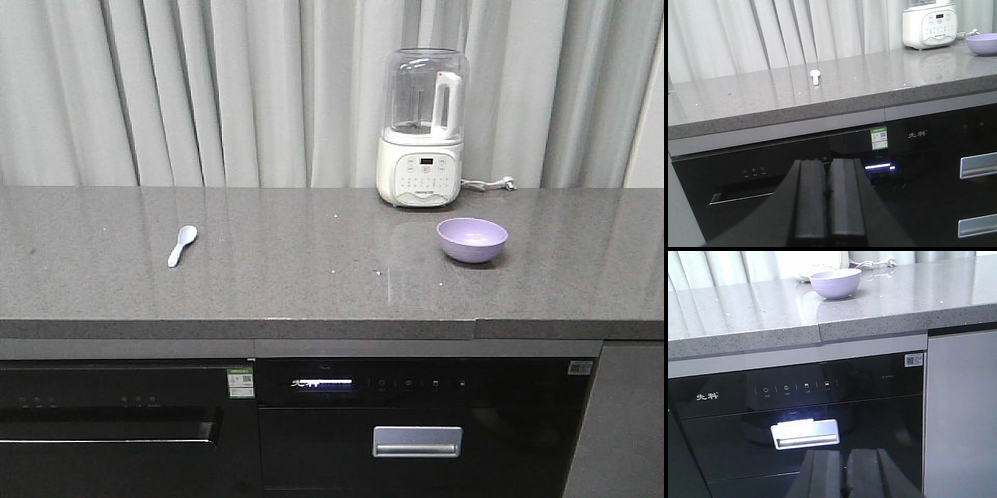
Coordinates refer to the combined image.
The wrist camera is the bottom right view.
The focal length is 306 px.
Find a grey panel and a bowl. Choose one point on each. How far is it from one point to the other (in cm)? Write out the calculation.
Grey panel: pixel (985, 431), depth ≈ 78.0 cm
Bowl: pixel (836, 283), depth ≈ 73.7 cm
Offset across the image ≈ 51.9 cm
Depth offset = 78.0 - 73.7 = 4.3 cm
Straight-line distance = √(offset across the image² + depth offset²) = √(51.9² + 4.3²) = 52.1 cm
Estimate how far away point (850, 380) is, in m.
0.70
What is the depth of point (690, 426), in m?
0.75
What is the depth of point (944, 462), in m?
0.82
